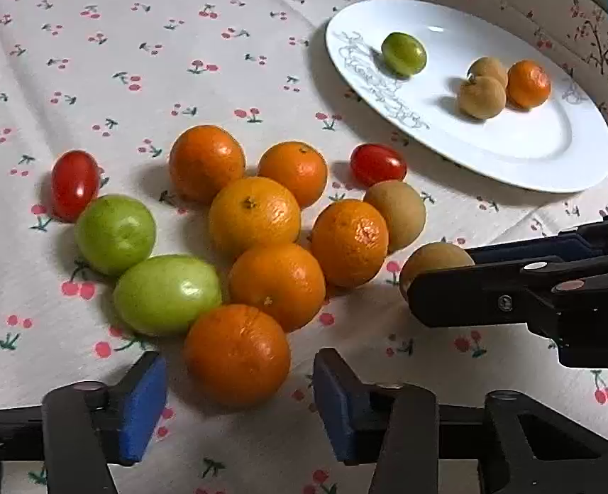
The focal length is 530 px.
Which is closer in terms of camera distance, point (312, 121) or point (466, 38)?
point (312, 121)

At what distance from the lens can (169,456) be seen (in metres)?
0.15

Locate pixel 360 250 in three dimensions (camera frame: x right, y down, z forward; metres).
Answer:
(0.021, 0.001, 0.194)

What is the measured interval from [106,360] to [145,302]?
0.03 meters

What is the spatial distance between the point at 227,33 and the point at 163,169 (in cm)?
12.7

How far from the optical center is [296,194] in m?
0.21

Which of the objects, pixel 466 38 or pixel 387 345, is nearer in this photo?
pixel 387 345

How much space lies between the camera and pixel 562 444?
0.264ft

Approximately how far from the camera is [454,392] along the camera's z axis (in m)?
0.19

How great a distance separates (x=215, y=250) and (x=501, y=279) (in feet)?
0.36

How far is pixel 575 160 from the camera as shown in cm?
29.1

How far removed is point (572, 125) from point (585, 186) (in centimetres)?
7.1

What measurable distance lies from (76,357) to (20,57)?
0.19 meters

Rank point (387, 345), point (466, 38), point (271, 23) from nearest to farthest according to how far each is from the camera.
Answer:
point (387, 345)
point (271, 23)
point (466, 38)

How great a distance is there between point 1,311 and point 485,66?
29.6cm

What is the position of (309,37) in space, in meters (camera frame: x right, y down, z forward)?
(0.006, -0.135, 0.325)

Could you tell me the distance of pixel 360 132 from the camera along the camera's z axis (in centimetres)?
27.4

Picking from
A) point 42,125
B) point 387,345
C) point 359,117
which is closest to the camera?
point 387,345

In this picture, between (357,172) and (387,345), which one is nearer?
(387,345)

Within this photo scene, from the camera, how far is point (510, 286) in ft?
0.46

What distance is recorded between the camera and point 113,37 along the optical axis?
0.913ft

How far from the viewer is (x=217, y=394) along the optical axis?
0.15 metres

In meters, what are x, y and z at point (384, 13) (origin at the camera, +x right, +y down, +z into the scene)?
(0.061, -0.165, 0.352)
